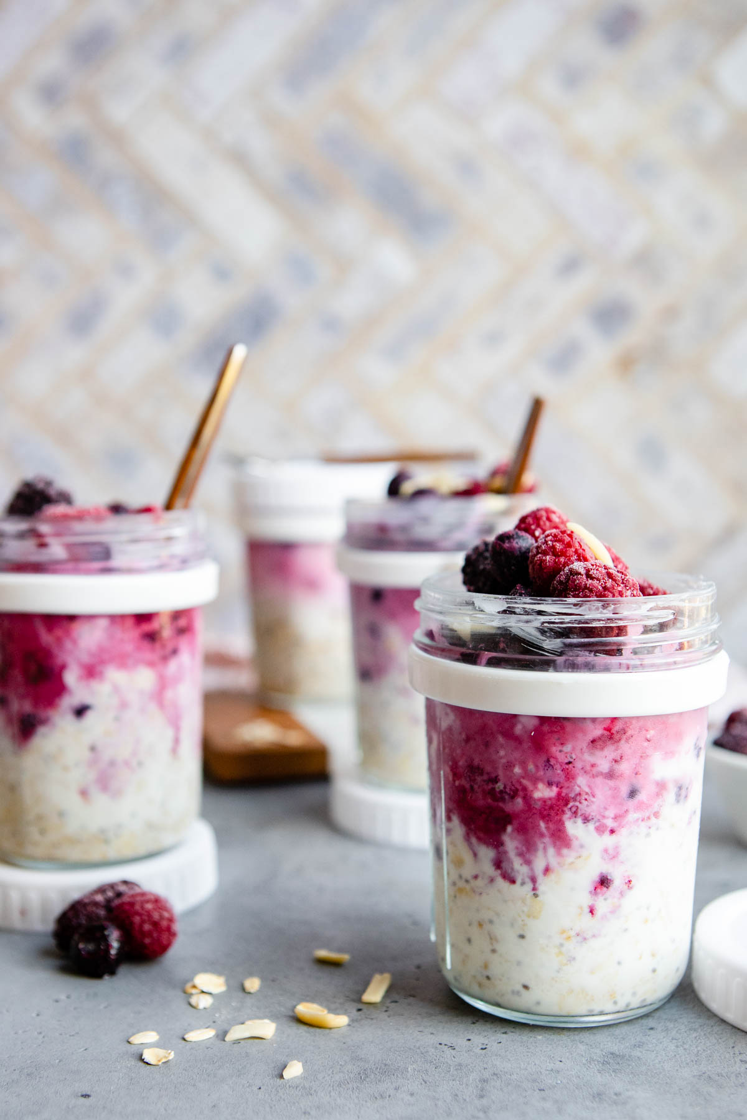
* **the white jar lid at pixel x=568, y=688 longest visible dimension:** 86mm.
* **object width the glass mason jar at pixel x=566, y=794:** 75mm.
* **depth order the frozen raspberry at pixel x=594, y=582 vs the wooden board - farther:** The wooden board.
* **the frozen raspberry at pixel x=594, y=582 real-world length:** 23mm.
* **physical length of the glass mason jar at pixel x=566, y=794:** 119mm.
